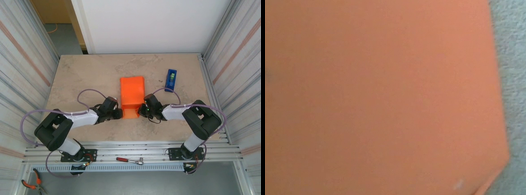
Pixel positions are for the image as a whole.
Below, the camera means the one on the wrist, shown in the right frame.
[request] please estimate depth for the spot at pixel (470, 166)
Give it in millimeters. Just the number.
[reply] 70
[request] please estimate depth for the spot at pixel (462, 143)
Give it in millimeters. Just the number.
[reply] 69
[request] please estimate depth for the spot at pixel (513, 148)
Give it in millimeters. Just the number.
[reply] 71
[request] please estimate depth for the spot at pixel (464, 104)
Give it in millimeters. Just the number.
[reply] 69
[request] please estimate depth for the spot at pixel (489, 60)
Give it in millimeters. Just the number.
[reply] 71
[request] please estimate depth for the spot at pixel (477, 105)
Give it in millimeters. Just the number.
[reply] 71
